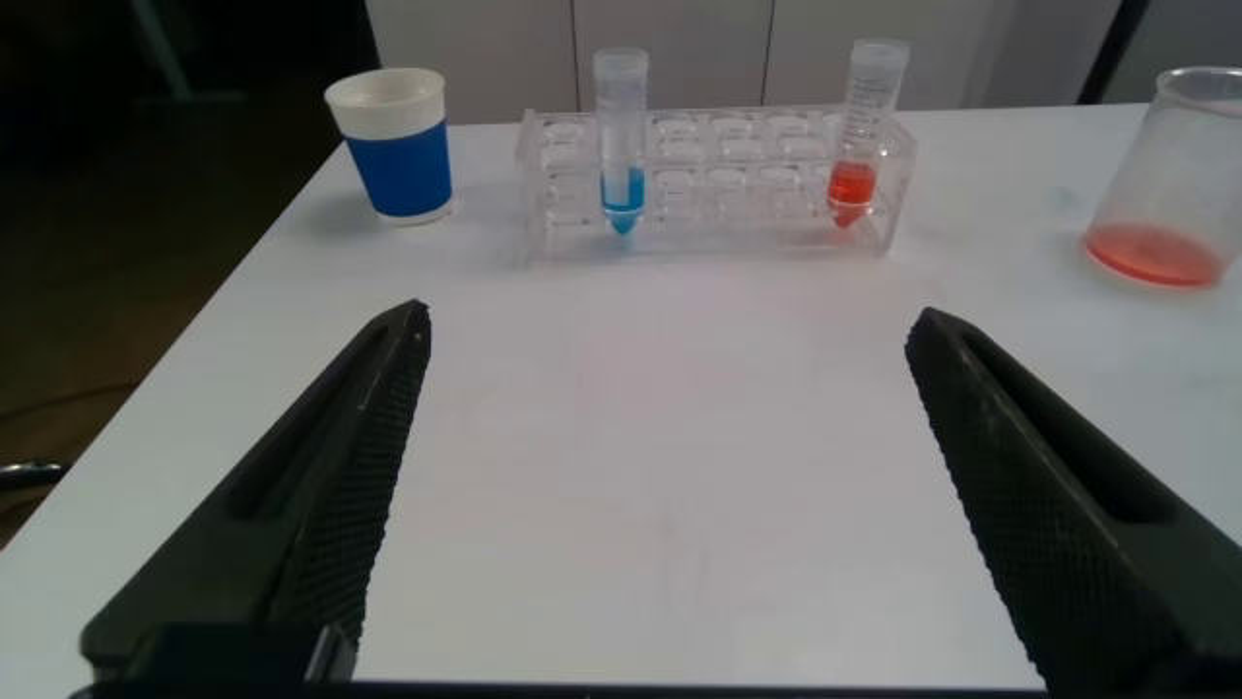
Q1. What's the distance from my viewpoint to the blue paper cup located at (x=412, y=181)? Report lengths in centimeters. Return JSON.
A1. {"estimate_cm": 43.6}

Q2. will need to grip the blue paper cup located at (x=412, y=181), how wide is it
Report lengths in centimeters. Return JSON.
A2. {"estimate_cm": 6.4}

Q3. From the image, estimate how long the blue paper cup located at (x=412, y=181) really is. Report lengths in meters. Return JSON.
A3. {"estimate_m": 0.108}

